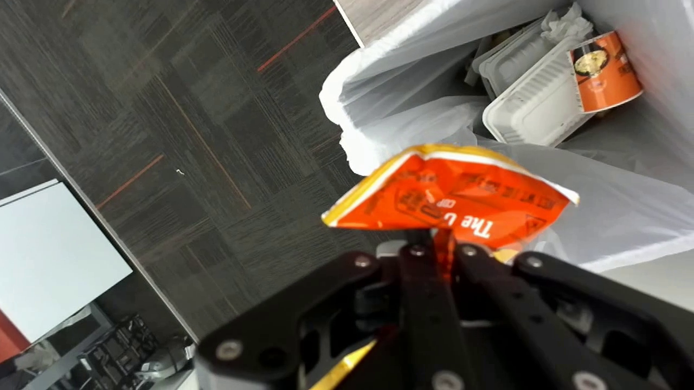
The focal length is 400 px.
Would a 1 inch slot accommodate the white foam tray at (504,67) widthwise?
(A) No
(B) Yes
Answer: (A)
